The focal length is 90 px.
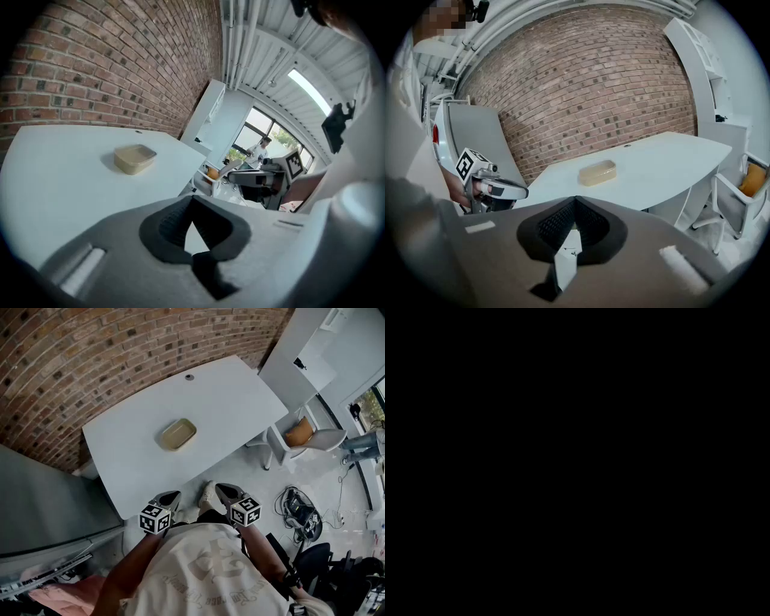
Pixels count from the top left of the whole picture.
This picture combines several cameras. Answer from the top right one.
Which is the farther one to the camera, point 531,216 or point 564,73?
point 564,73

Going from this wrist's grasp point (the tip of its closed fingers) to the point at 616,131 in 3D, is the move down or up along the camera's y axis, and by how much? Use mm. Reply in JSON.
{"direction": "up", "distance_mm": 235}

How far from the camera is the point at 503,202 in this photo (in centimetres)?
17.4

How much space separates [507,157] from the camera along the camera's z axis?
2.430 feet

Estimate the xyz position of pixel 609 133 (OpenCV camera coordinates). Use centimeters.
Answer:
(27.5, -16.1, 74.0)

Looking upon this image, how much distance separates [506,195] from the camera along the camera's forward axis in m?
0.160

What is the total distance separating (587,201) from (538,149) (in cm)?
83.6

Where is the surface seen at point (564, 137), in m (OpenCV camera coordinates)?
(-0.118, -0.128, 0.784)

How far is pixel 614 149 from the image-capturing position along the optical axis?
71.2cm

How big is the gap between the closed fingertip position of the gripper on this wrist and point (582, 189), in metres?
0.288

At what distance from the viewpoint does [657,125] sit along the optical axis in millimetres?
675

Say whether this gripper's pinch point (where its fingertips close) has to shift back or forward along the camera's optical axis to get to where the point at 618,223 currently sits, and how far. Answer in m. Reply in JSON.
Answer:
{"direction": "back", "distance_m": 0.053}

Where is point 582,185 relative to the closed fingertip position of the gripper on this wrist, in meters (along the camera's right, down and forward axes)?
(0.031, 0.100, 0.299)

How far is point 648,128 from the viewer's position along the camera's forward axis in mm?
693

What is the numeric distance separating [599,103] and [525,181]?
3.648ft

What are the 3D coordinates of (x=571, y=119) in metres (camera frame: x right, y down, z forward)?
(-0.052, -0.275, 0.737)

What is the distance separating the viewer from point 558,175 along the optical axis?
0.587m

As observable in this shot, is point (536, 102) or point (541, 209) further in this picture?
point (536, 102)

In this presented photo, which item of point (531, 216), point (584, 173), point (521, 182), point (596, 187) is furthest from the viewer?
point (521, 182)

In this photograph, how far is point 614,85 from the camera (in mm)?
625

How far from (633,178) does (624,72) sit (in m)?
0.857

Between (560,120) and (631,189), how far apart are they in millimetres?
702

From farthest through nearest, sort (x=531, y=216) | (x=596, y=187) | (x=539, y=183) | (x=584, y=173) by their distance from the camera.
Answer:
(x=539, y=183)
(x=584, y=173)
(x=596, y=187)
(x=531, y=216)

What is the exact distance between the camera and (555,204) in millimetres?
87

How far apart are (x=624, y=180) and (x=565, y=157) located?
1.928ft

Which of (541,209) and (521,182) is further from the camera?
(521,182)

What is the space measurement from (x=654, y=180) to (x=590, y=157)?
49.1 cm
